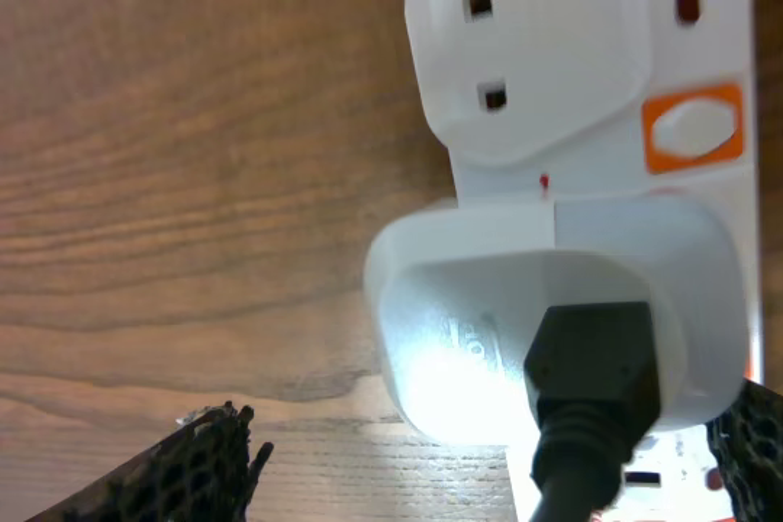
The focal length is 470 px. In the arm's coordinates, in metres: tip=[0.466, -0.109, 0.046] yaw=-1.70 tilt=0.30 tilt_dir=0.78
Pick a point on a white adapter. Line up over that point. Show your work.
White adapter: pixel (587, 93)
Where the gripper would land: (458, 431)
Error right in the picture ≈ 0.021 m
Error up in the picture ≈ 0.066 m
Picture right, in the arm's axes = (cos(yaw), sin(yaw)) = (cos(-1.70), sin(-1.70)) = (-0.129, -0.992)
Picture up, in the arm's axes = (-sin(yaw), cos(yaw)) = (0.992, -0.129)
Move = error right × picture right + error up × picture up = 0.021 × (-0.129, -0.992) + 0.066 × (0.992, -0.129) = (0.063, -0.029) m
Target = tip + move = (0.466, -0.109) + (0.063, -0.029) = (0.529, -0.138) m
Length of the move = √(0.063² + (-0.029)²) = 0.069 m
Lined up before the move (within 0.02 m)? 0.069 ≥ 0.02, so no
